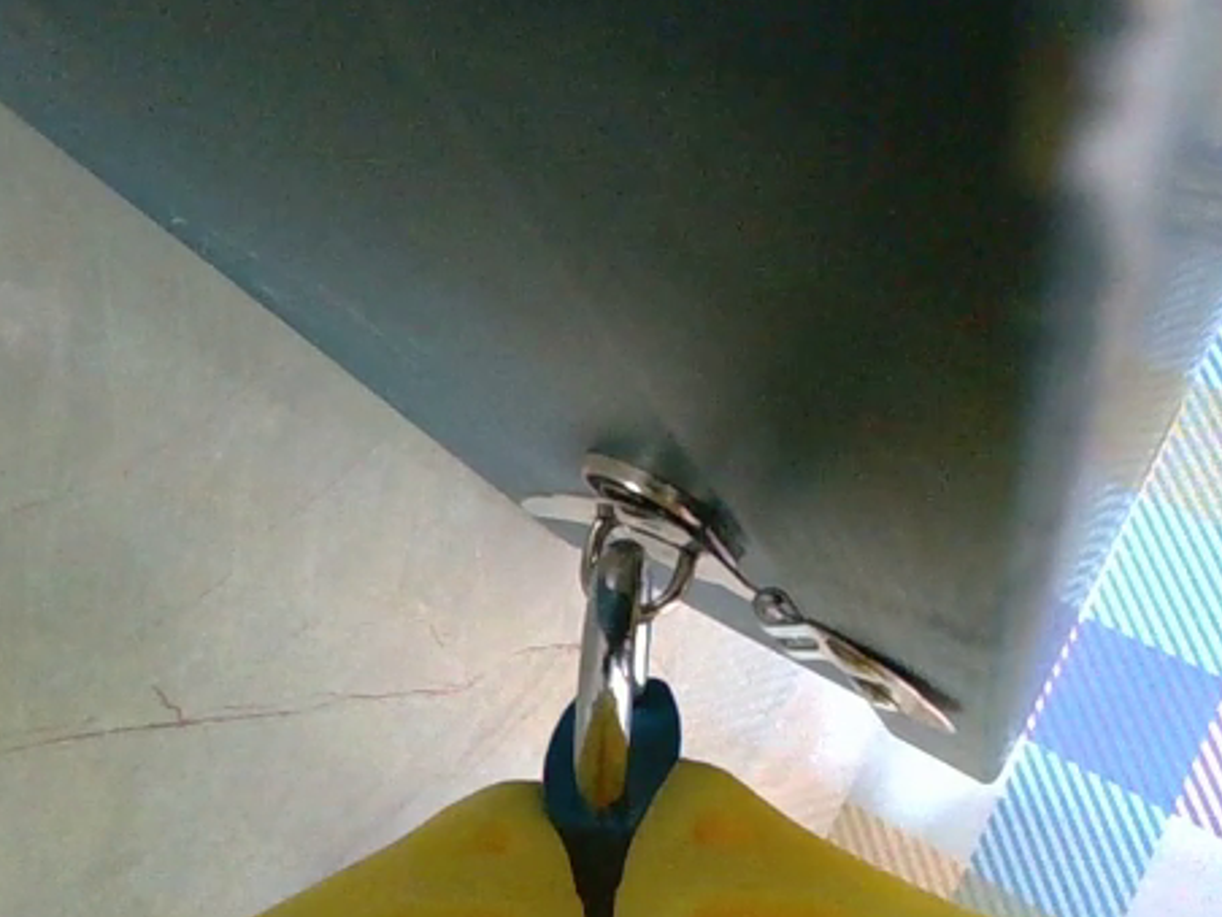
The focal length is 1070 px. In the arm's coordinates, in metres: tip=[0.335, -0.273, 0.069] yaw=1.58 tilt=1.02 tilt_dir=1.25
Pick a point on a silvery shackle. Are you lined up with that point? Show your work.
Silvery shackle: pixel (606, 634)
Spot straight below the gripper: (210, 608)
Error right in the picture: about 0.010 m
Error up in the picture: about 0.014 m, after correcting for the viewing angle (in raw pixels, the point is below the landing spot)
Picture right, in the arm's axes = (cos(yaw), sin(yaw)) = (cos(1.58), sin(1.58)) = (-0.009, 1.000)
Picture up, in the arm's axes = (-sin(yaw), cos(yaw)) = (-1.000, -0.009)
Move = error right * picture right + error up * picture up = 0.010 * (-0.009, 1.000) + 0.014 * (-1.000, -0.009) = (-0.014, 0.010) m
Goal = tip + move = (0.335, -0.273) + (-0.014, 0.010) = (0.321, -0.263) m
Distance to move = sqrt((-0.014)^2 + 0.010^2) = 0.017 m
Lined up (within 0.02 m)? 0.017 < 0.02, so yes
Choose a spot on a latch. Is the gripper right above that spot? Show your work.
Latch: pixel (652, 515)
Spot straight below the gripper: (210, 608)
Error right in the picture: about 0.022 m
Error up in the picture: about 0.018 m
Picture right, in the arm's axes = (cos(yaw), sin(yaw)) = (cos(1.58), sin(1.58)) = (-0.009, 1.000)
Picture up, in the arm's axes = (-sin(yaw), cos(yaw)) = (-1.000, -0.009)
Move = error right * picture right + error up * picture up = 0.022 * (-0.009, 1.000) + 0.018 * (-1.000, -0.009) = (-0.018, 0.022) m
Goal = tip + move = (0.335, -0.273) + (-0.018, 0.022) = (0.317, -0.251) m
Distance to move = sqrt((-0.018)^2 + 0.022^2) = 0.028 m
Lined up (within 0.02 m)? 0.028 >= 0.02, so no
